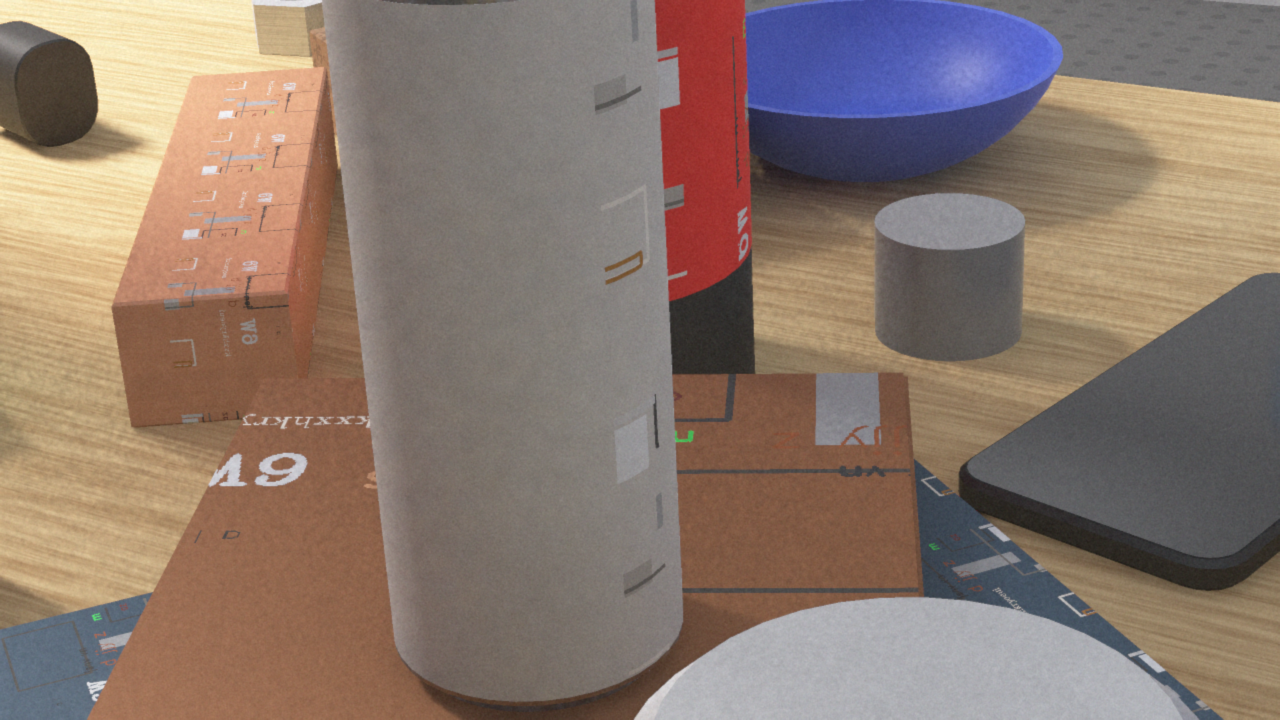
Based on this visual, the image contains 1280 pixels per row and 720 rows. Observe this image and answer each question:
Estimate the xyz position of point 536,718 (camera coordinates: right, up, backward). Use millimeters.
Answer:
(-18, -63, -385)

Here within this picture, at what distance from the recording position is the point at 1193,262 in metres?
0.650

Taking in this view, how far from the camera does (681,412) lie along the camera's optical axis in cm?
48.8

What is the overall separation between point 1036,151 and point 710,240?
0.227 m

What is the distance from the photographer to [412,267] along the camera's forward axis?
0.350 m

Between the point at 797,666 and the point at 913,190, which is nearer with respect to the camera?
the point at 797,666

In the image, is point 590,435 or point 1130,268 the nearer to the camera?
point 590,435

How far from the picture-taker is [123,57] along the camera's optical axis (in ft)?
2.903

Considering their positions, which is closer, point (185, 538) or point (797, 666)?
point (797, 666)

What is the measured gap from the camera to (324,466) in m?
0.473

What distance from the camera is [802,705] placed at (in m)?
0.244

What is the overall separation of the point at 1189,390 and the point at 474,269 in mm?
269

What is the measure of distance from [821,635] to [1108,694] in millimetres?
34

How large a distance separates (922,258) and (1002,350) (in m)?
0.037

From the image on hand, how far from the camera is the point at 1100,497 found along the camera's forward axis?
51.1 centimetres

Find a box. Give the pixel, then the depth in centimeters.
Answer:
(229,248), 60.0 centimeters

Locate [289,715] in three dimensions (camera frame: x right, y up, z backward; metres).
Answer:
(-0.062, -0.063, -0.390)

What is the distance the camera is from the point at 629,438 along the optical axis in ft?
1.207
